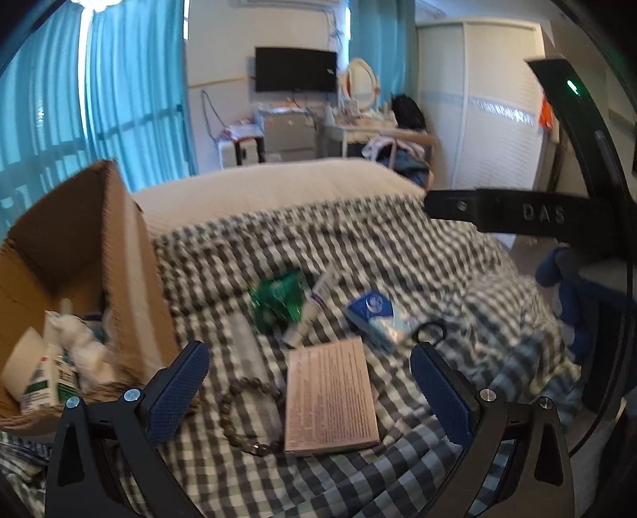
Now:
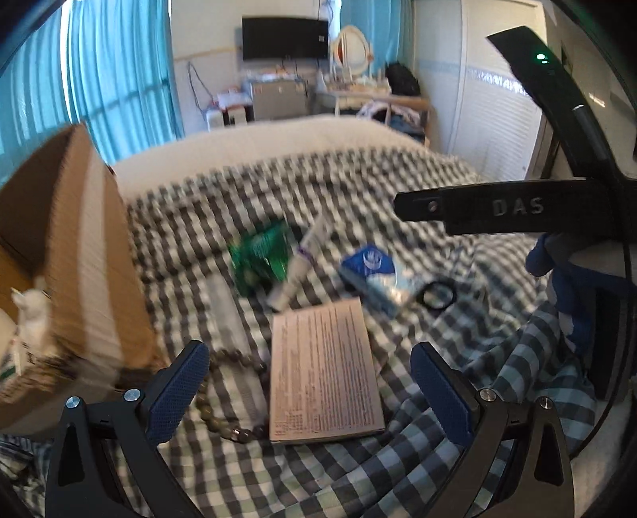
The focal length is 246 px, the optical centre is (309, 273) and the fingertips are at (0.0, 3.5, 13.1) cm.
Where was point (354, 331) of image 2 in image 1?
[356, 363]
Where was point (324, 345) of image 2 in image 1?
[331, 374]
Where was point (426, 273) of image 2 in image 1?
[421, 314]
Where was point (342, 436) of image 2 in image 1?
[345, 446]
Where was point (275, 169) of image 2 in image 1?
[290, 218]
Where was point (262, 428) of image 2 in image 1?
[277, 443]
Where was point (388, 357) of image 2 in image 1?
[385, 385]
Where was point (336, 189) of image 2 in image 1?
[344, 238]
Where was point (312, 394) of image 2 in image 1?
[320, 413]
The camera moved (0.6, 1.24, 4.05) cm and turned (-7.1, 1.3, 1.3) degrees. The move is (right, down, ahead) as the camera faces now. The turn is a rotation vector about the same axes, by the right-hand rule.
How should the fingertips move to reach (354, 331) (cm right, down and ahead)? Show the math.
Same point in image 1: (356, 363)
Lens distortion: small
Without the rotation = (356, 363) rotated by (7.1, -1.3, -1.3) degrees = (350, 329)
Disparity in x = 350 − 354 = -4 px, too small to triangulate
Depth ≈ 17.4 cm
Right of the camera ≈ 3.3 cm
Down from the camera ≈ 4.2 cm
From the fingertips = (right, down, depth) − fingertips = (3.3, 4.2, 17.4) − (0.0, 3.5, 13.1) = (3.3, 0.7, 4.3) cm
Is that point where the fingertips would close? no
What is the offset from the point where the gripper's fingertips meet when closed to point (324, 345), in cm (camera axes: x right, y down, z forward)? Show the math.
Same point in image 1: (331, 374)
Lens distortion: small
Without the rotation = (331, 374) rotated by (7.1, -1.3, -1.3) degrees = (326, 339)
Disparity in y = 339 − 345 = -6 px, too small to triangulate
Depth ≈ 17.2 cm
Right of the camera ≈ 1.1 cm
Down from the camera ≈ 5.2 cm
From the fingertips = (right, down, depth) − fingertips = (1.1, 5.2, 17.2) − (0.0, 3.5, 13.1) = (1.1, 1.7, 4.1) cm
Is that point where the fingertips would close? no
